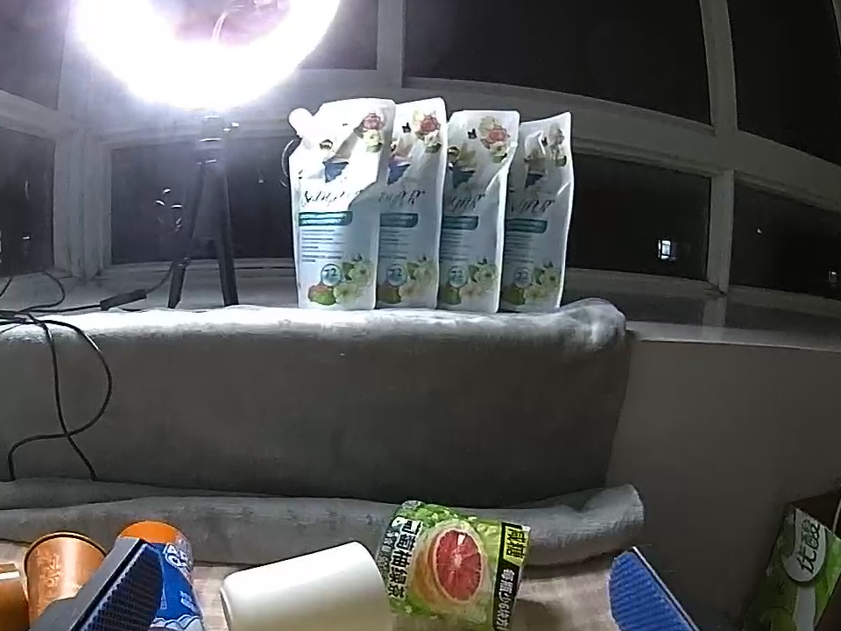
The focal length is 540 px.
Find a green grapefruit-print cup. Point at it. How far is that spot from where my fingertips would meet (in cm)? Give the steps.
Where the fingertips would meet: at (387, 541), depth ≈ 12.9 cm
Green grapefruit-print cup: at (449, 564), depth ≈ 32.8 cm
Forward = object depth - fingertip depth = 32.8 - 12.9 = 19.9 cm
Right of the fingertips ≈ 4.1 cm
Down from the fingertips ≈ 7.2 cm
Distance = sqrt(forward^2 + right^2 + down^2) = sqrt(19.9^2 + 4.1^2 + 7.2^2) = 21.6 cm
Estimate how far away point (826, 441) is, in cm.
48.9
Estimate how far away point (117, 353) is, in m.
0.42
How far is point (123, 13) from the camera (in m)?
0.40
